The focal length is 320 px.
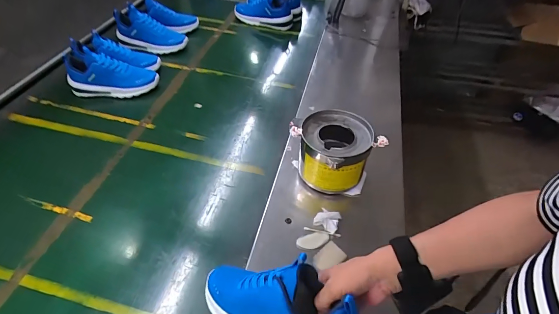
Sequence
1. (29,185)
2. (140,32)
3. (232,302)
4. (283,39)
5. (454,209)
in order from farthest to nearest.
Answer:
(454,209) → (283,39) → (140,32) → (29,185) → (232,302)

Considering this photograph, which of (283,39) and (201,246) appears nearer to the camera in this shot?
(201,246)

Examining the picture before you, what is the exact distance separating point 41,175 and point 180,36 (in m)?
0.601

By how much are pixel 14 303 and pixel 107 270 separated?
140 millimetres

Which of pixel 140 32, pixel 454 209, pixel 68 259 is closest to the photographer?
pixel 68 259

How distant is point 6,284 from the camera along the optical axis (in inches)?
21.24

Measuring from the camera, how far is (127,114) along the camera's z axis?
93.1cm

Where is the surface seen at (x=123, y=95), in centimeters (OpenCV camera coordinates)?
(-43.3, -17.0, 89.6)

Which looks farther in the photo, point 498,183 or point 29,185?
point 498,183

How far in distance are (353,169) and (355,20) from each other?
899mm

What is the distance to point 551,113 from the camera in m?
1.583

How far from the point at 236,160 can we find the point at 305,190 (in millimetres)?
185

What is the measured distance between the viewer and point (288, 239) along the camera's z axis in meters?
0.590

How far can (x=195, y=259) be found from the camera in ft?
1.916

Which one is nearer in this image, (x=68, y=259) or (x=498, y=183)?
(x=68, y=259)

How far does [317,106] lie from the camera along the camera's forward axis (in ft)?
3.541

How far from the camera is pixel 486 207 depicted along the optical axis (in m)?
0.364

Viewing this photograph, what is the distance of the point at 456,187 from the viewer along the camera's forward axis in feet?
5.757

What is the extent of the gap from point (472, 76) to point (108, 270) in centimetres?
205.7

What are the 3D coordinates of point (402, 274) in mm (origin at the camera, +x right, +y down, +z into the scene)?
(142, 136, 372)

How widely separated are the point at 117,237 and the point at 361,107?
3.283 ft

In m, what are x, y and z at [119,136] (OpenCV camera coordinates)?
(-0.398, -0.052, 0.800)

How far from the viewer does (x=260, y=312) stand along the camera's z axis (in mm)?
403
